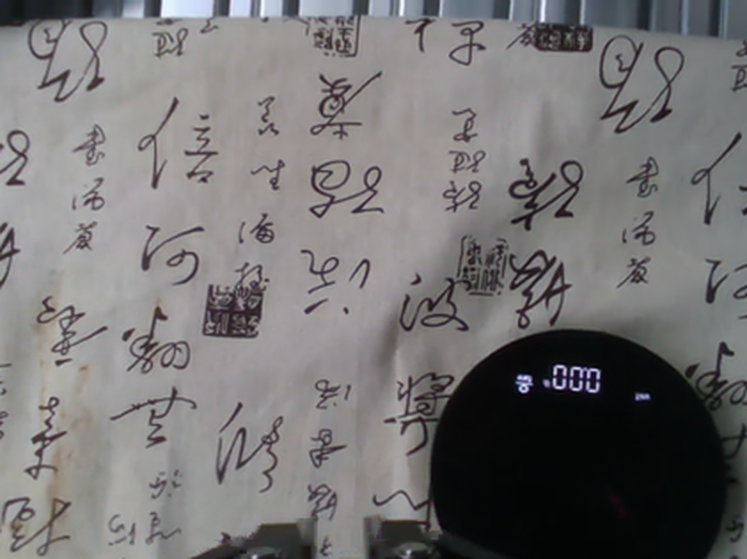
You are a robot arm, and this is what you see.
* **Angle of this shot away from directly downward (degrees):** 7
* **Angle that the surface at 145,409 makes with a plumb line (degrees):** 90
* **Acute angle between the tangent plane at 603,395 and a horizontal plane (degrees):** 1
